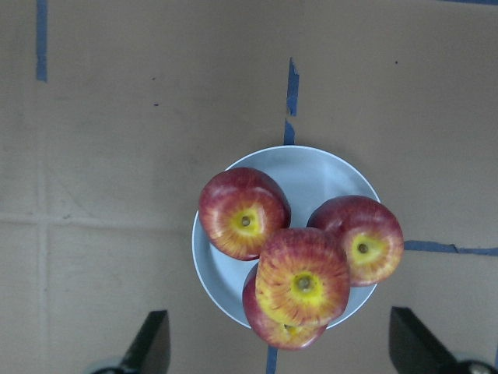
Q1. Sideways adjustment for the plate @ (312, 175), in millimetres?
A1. 46 mm to the right

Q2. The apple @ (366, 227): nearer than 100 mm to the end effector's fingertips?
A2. no

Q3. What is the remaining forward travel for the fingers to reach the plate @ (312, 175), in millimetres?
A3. about 187 mm

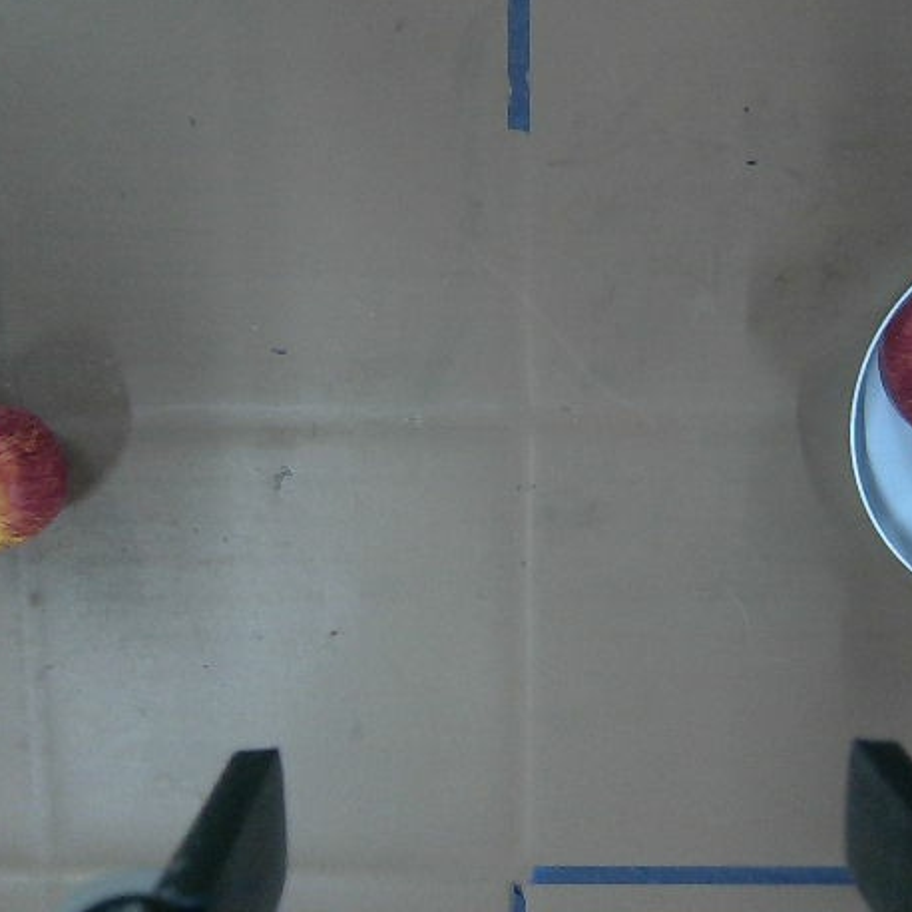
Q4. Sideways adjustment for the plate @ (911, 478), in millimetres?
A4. 187 mm to the right

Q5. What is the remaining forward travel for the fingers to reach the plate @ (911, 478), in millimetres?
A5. about 283 mm

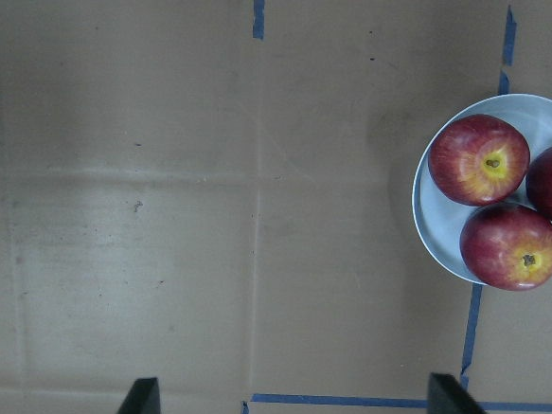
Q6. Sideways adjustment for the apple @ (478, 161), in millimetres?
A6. 169 mm to the right

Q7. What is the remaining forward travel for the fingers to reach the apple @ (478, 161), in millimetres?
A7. about 210 mm

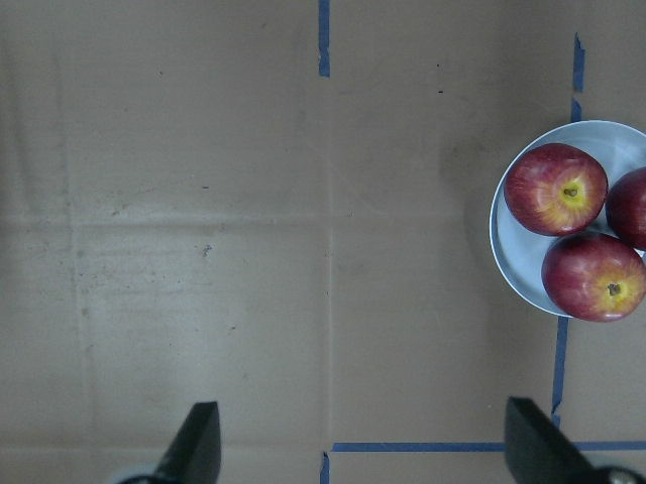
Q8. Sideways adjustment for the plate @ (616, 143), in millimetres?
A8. 258 mm to the right

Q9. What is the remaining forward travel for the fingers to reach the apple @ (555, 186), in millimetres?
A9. about 225 mm

